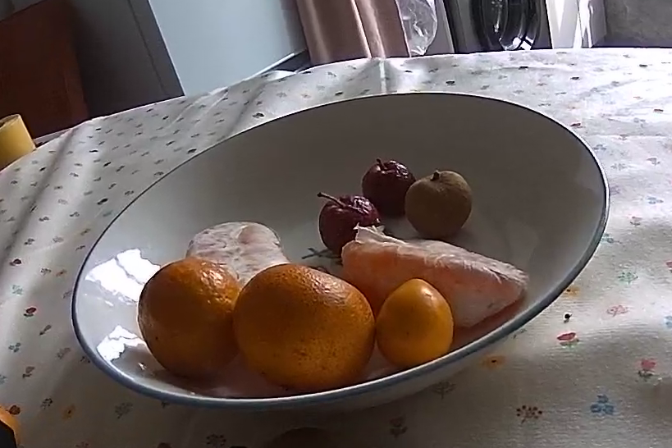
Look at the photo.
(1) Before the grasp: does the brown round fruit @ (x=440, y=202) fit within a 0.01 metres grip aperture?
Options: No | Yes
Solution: No
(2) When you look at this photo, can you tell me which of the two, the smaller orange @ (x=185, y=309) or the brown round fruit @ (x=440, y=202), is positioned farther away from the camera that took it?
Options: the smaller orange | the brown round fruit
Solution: the brown round fruit
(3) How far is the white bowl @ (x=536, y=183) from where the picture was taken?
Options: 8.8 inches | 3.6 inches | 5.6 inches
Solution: 8.8 inches
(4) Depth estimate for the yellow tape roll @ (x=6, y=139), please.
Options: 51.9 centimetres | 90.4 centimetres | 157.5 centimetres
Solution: 51.9 centimetres
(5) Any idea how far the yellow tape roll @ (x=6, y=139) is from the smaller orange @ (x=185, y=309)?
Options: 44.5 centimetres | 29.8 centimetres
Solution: 44.5 centimetres
